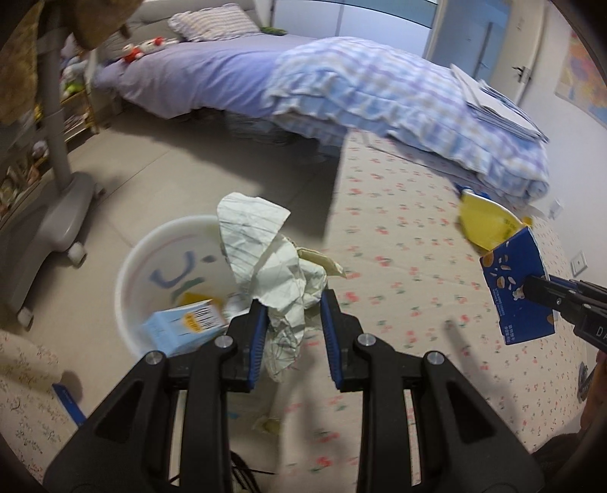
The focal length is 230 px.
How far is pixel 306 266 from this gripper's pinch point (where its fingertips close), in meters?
0.023

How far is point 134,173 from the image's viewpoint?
73.5 cm

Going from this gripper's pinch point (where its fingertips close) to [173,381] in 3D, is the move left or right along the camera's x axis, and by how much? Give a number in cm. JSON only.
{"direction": "left", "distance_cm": 4.1}

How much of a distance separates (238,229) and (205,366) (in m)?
0.062

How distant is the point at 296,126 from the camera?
1.806 ft

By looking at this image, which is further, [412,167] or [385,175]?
[412,167]

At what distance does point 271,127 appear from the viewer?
0.847 metres

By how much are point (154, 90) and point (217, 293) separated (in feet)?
2.975

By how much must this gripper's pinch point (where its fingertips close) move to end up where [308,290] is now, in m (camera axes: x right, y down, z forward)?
(0.008, -0.007, -0.009)

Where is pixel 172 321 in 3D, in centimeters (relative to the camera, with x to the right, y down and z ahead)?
(-13.4, 9.1, 22.2)

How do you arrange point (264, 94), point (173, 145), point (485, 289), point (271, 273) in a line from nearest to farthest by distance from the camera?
point (271, 273), point (485, 289), point (264, 94), point (173, 145)

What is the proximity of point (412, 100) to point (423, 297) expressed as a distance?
373mm

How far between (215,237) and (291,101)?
1.141 feet

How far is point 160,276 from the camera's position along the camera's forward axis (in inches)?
10.54

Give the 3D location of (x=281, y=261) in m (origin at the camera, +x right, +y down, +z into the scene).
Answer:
(-0.006, 0.011, 0.110)

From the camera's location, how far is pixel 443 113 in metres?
0.336

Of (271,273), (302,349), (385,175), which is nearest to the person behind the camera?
(271,273)

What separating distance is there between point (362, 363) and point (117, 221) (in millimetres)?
798

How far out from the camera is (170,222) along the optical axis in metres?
0.238

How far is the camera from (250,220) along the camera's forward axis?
10.5 centimetres

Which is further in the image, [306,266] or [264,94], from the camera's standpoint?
[264,94]

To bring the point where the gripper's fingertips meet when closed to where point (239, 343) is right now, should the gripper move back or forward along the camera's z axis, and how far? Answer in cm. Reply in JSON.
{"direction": "back", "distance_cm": 5.4}

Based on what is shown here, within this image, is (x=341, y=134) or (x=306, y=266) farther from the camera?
(x=341, y=134)

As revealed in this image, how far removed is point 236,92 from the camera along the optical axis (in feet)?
1.885

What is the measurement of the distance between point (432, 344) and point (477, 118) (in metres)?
0.435

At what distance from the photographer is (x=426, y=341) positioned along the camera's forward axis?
0.192 metres

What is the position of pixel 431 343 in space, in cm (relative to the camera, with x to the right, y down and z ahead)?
(14.0, 10.7, 19.1)
